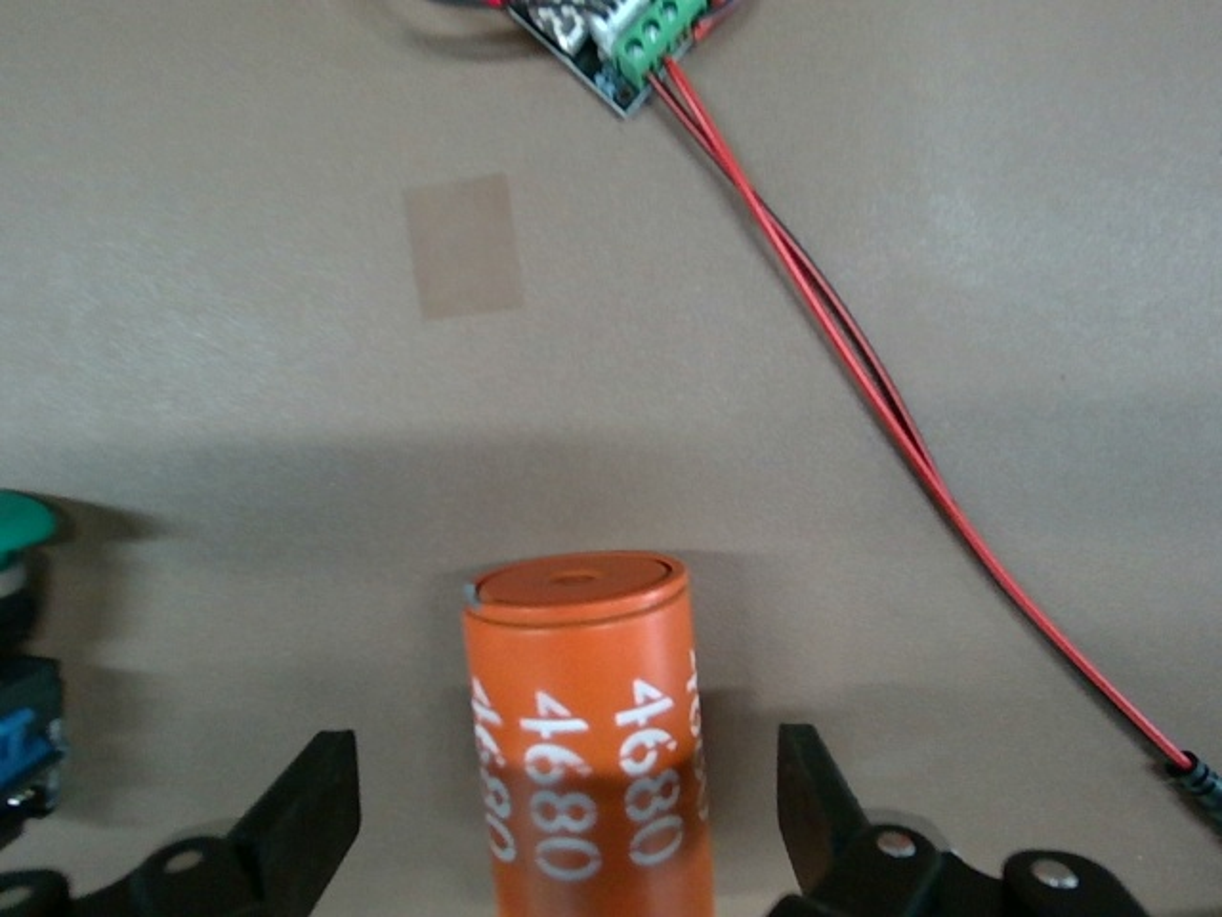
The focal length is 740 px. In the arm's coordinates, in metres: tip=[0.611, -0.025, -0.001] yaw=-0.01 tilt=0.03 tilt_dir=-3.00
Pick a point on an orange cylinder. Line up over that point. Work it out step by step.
Orange cylinder: pixel (583, 734)
Spot straight below the gripper: (570, 746)
Gap right in the picture ≈ 0.007 m
Gap up in the picture ≈ 0.019 m
Picture right, in the arm's axes = (cos(yaw), sin(yaw)) = (cos(-0.01), sin(-0.01)) = (1.000, -0.010)
Picture up, in the arm's axes = (-sin(yaw), cos(yaw)) = (0.010, 1.000)
Move = gap right × picture right + gap up × picture up = 0.007 × (1.000, -0.010) + 0.019 × (0.010, 1.000) = (0.007, 0.019) m
Target = tip + move = (0.611, -0.025) + (0.007, 0.019) = (0.618, -0.006) m
Length of the move = √(0.007² + 0.019²) = 0.02025 m
Lined up already (within 0.02 m)? 0.02025 ≥ 0.02, so no
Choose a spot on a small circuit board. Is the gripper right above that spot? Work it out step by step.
Small circuit board: pixel (631, 39)
Spot straight below the gripper: (570, 746)
Gap right in the picture ≈ 0.017 m
Gap up in the picture ≈ 0.147 m
Picture right, in the arm's axes = (cos(yaw), sin(yaw)) = (cos(-0.01), sin(-0.01)) = (1.000, -0.010)
Picture up, in the arm's axes = (-sin(yaw), cos(yaw)) = (0.010, 1.000)
Move = gap right × picture right + gap up × picture up = 0.017 × (1.000, -0.010) + 0.147 × (0.010, 1.000) = (0.018, 0.147) m
Target = tip + move = (0.611, -0.025) + (0.018, 0.147) = (0.629, 0.122) m
Length of the move = √(0.018² + 0.147²) = 0.148 m
Lined up (within 0.02 m)? 0.148 ≥ 0.02, so no
